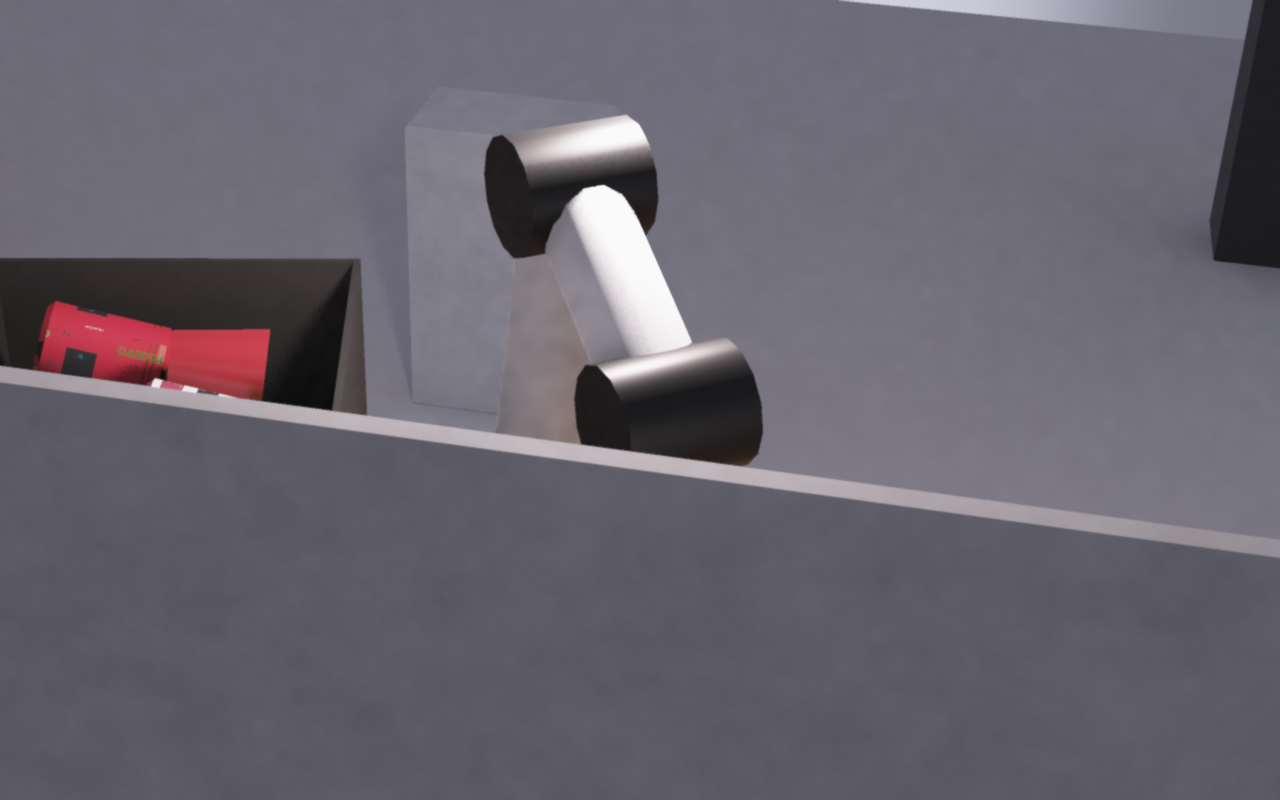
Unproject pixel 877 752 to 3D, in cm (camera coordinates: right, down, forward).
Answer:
(15.9, 23.6, 133.5)

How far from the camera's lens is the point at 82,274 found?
2.17 metres

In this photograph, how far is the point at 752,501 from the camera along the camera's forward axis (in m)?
1.26

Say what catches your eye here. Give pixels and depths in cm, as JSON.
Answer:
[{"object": "jar", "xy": [102, 346], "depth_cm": 206.4}]

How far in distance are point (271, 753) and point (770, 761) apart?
1.207ft

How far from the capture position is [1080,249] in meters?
4.83

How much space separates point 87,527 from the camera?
1.38m

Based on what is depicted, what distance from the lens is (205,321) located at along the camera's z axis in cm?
221.1

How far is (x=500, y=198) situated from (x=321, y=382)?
24.50 inches

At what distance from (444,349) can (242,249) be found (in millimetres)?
893

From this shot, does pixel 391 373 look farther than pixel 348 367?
Yes

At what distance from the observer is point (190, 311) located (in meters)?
2.20

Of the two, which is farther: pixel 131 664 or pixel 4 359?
pixel 4 359

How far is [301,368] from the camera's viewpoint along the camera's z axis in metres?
2.25

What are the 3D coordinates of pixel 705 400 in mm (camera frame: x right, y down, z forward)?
(51, 0, 1557)

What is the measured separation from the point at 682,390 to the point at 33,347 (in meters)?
0.97

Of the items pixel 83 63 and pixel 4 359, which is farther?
pixel 83 63

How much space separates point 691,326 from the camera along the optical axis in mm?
4423
